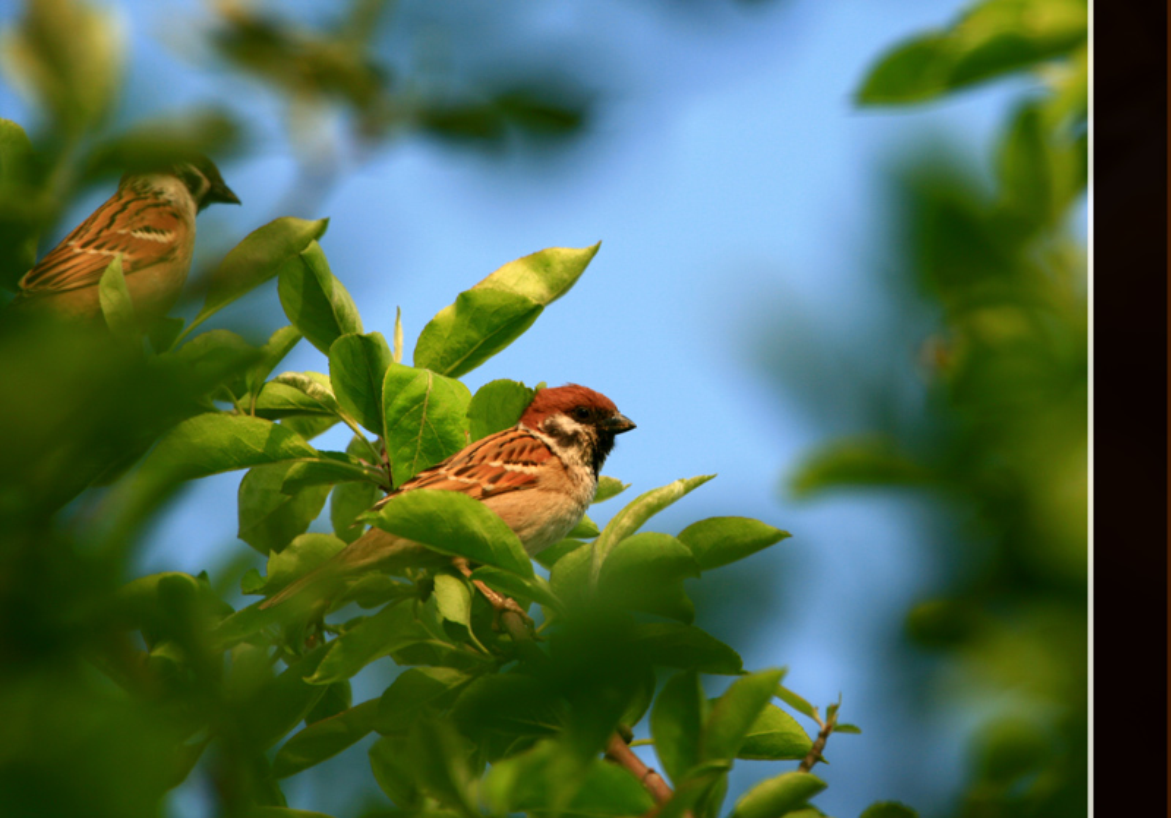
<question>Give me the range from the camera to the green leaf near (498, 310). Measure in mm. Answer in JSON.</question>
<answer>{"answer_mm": 401}</answer>
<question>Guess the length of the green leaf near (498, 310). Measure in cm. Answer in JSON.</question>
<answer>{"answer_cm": 6.4}</answer>
